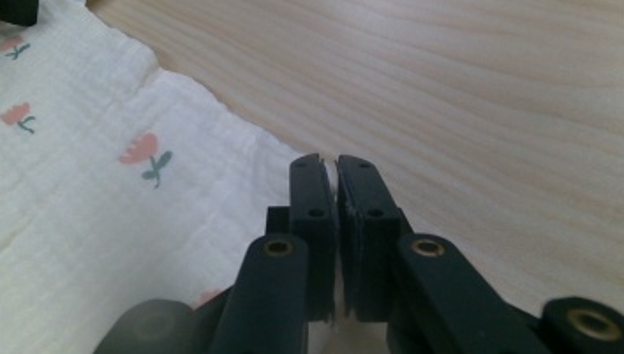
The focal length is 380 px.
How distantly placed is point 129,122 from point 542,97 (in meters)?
0.161

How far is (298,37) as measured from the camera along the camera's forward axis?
0.575ft

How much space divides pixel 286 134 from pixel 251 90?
0.102 feet

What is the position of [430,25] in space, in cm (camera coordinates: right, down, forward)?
(5.1, -6.5, 16.4)

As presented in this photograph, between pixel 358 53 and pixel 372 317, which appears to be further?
pixel 358 53

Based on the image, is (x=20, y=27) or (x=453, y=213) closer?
(x=453, y=213)

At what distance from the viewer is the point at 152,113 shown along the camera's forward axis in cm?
16.3

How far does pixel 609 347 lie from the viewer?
0.053 metres

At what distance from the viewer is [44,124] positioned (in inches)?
6.76

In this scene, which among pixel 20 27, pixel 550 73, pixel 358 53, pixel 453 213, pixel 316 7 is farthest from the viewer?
pixel 20 27

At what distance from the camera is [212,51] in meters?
0.181

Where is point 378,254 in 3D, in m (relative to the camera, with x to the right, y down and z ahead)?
(0.013, 0.015, 0.076)

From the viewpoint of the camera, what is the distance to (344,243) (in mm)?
84

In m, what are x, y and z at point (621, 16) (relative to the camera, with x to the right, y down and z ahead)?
(0.117, -0.061, 0.148)

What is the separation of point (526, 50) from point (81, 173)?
0.589 ft

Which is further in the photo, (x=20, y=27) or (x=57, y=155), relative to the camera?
(x=20, y=27)

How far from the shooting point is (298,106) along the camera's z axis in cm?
15.2

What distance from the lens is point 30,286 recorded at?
11.2 centimetres

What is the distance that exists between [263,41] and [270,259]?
13.8 cm

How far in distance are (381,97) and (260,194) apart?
0.063 meters

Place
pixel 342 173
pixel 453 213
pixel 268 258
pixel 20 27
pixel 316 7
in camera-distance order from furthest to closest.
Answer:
1. pixel 20 27
2. pixel 316 7
3. pixel 453 213
4. pixel 342 173
5. pixel 268 258

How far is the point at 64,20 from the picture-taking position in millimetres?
221

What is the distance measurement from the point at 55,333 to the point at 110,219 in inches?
1.50
